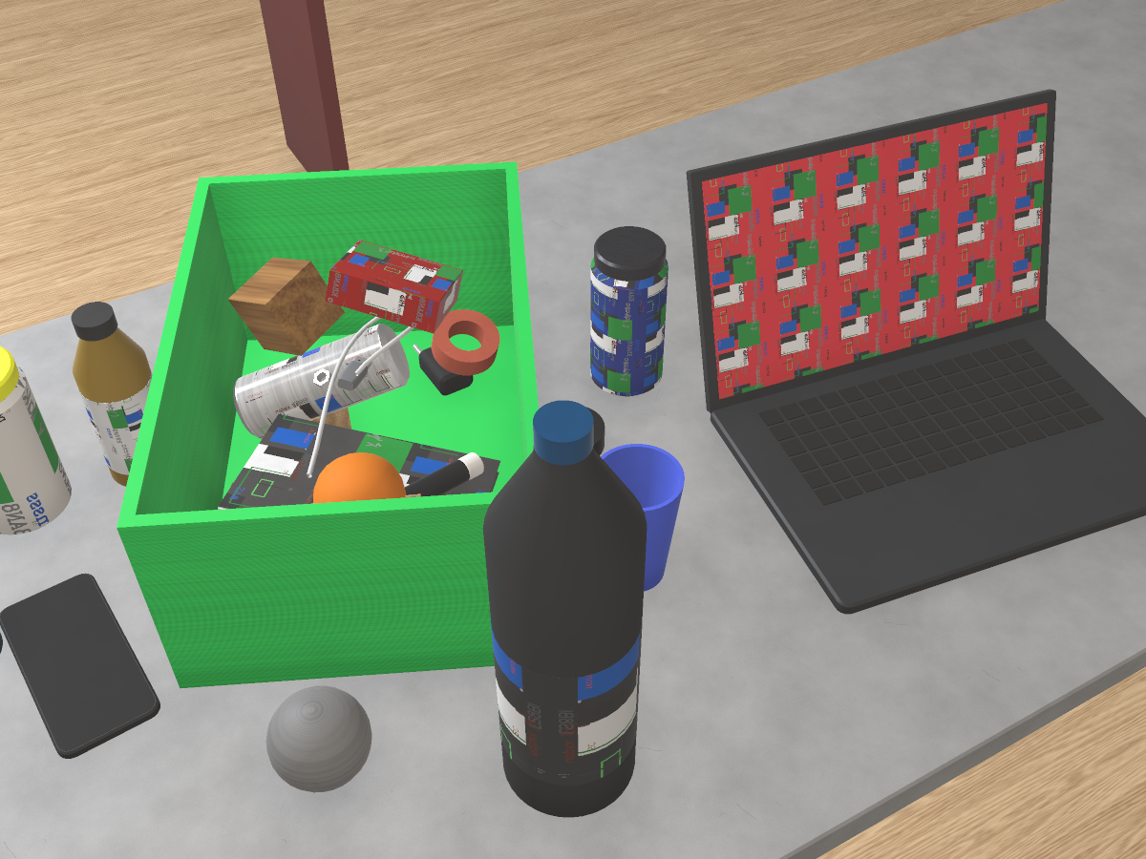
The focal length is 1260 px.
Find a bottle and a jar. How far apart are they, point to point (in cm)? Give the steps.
Bottle: at (566, 618), depth ≈ 66.3 cm
Jar: at (627, 310), depth ≈ 101.8 cm
Gap in the image plane ≈ 20.1 cm
Depth gap = 101.8 - 66.3 = 35.5 cm
Distance = √(gap in the image plane² + depth gap²) = √(20.1² + 35.5²) = 40.8 cm
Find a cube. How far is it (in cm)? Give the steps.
Pixel: (286, 305)
Opposite edges: (256, 272), (318, 338)
Size in the image = √((318 - 256)² + (338 - 272)²) = 91 px
Actual size ≈ 7.4 cm
Depth = focal length · actual size / size in the image = 1260 · 7.4 / 91 = 102.5 cm
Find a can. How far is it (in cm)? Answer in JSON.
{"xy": [300, 389], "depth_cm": 99.4}
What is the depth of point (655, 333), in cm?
104.6
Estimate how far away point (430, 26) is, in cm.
299.2
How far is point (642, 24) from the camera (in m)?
2.99
